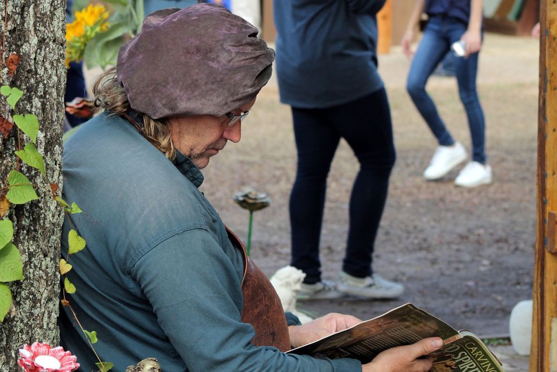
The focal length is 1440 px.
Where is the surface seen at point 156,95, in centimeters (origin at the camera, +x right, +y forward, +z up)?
(-24, 285, 18)

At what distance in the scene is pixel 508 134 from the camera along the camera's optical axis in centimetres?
1441

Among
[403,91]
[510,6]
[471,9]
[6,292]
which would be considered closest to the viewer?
[6,292]

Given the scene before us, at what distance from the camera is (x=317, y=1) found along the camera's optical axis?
624cm

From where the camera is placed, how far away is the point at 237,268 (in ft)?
10.1

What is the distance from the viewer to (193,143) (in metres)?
3.07

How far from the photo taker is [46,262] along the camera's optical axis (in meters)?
2.75

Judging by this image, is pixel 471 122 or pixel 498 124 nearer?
pixel 471 122

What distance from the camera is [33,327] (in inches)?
108

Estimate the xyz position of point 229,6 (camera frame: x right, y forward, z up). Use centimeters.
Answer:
(-58, 1711, 214)

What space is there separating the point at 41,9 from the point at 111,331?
0.69 m

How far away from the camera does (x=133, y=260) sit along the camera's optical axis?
2.66 m

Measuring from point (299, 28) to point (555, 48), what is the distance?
9.70ft

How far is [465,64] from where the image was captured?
1027 centimetres

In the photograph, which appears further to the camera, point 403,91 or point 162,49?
point 403,91

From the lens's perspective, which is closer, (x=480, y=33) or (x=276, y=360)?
(x=276, y=360)

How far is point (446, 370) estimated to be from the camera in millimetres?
3295

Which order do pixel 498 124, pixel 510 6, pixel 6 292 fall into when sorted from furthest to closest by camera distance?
pixel 510 6
pixel 498 124
pixel 6 292

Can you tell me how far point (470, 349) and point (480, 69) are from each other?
59.3 ft

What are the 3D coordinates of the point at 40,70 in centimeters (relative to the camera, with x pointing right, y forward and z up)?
(-44, 263, 21)

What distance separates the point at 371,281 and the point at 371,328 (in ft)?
13.1

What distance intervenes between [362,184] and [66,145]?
3.54 meters

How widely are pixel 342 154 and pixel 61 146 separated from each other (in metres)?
10.5
